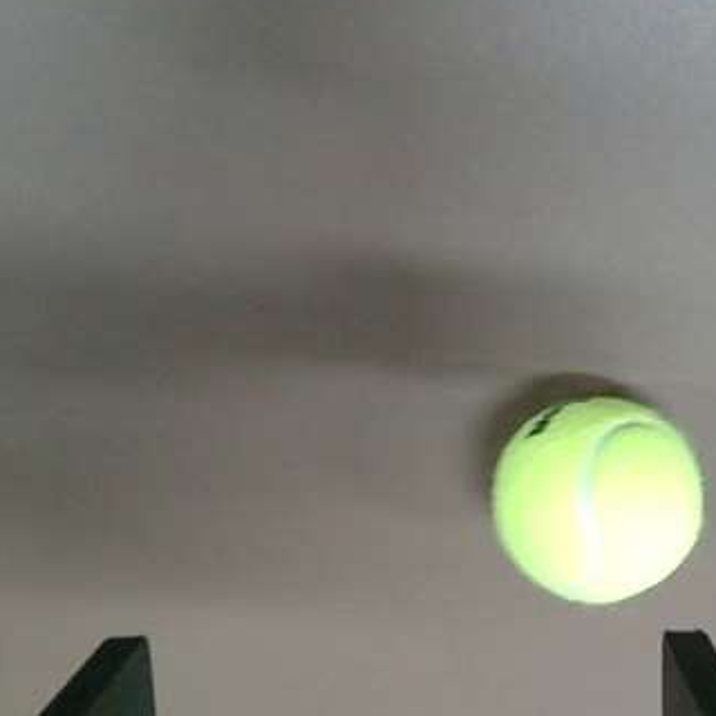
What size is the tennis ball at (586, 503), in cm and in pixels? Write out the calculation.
Physical span ~ 6.6 cm
Endpoints: (496, 526), (700, 475)
Span in the image = sqrt((700 - 496)**2 + (526 - 475)**2) = 210 px
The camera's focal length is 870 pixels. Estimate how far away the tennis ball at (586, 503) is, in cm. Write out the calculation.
Depth = focal length * physical span / span in the image = 870 * 6.6 / 210 = 27.3 cm
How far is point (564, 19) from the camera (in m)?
0.251
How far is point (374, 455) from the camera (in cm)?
31.0
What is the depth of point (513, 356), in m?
0.295
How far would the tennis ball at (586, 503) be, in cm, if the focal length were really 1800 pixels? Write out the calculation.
Depth = focal length * physical span / span in the image = 1800 * 6.6 / 210 = 56.6 cm
